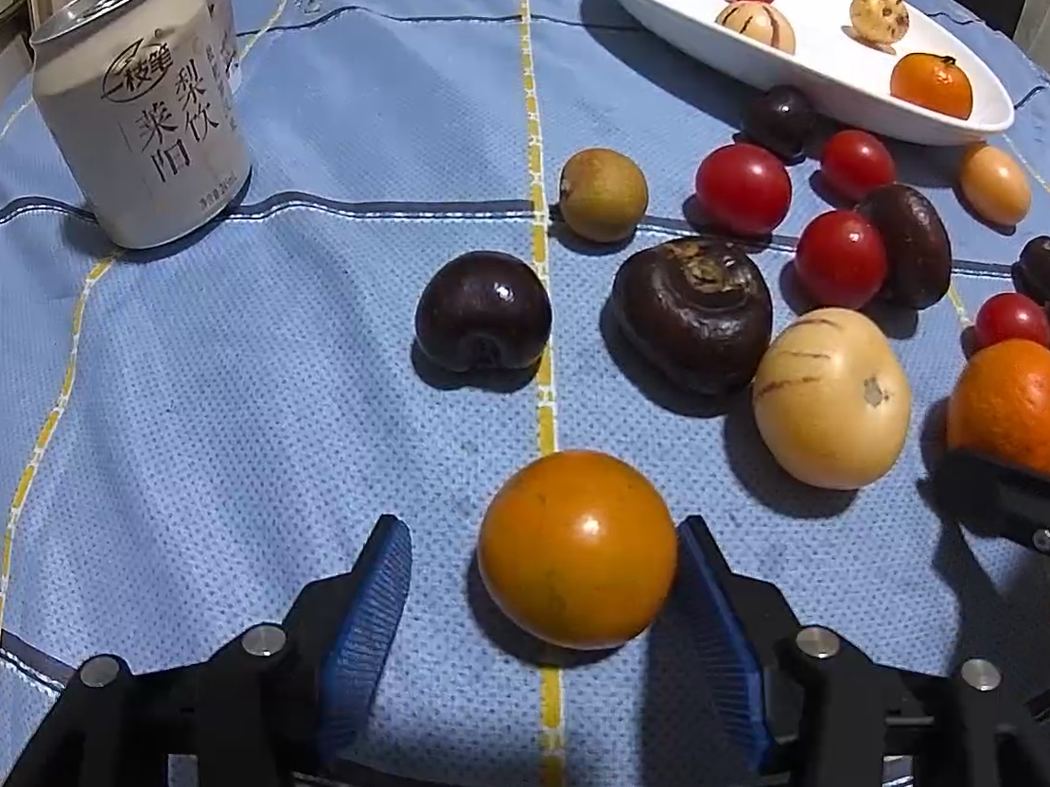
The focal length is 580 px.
| width of the smooth orange fruit located at [576, 537] | 0.036 m |
| camera proximity the smooth orange fruit located at [576, 537] vs the tomato located at [739, 183] | the smooth orange fruit |
